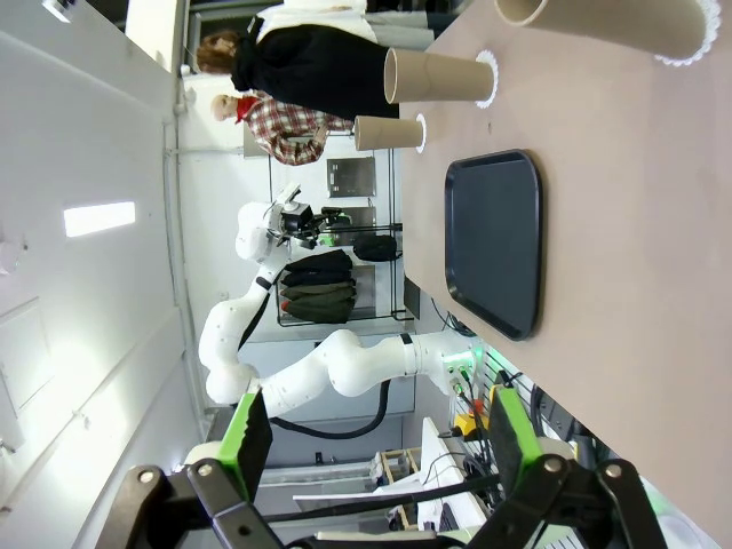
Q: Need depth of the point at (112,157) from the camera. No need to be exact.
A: 278 cm.
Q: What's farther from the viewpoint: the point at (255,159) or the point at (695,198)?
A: The point at (255,159).
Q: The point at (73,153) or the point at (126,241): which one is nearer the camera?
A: The point at (73,153).
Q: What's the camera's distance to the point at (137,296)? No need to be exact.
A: 319 cm.
